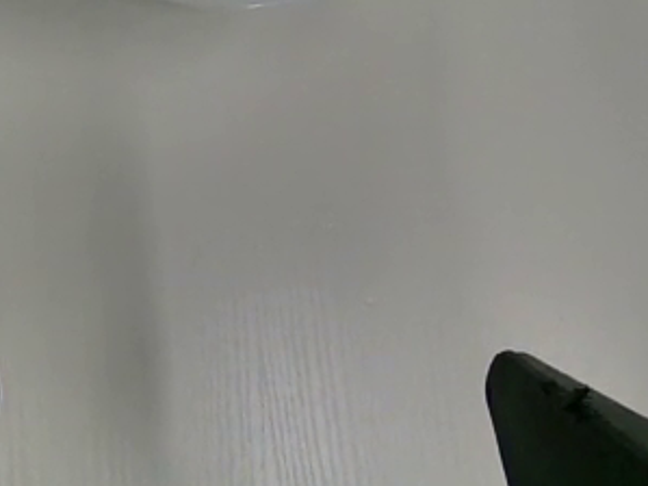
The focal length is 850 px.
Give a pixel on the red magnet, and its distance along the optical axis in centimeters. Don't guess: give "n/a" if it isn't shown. n/a
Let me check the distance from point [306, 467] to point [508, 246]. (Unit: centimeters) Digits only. 13.5
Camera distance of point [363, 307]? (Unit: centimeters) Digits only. 37.2
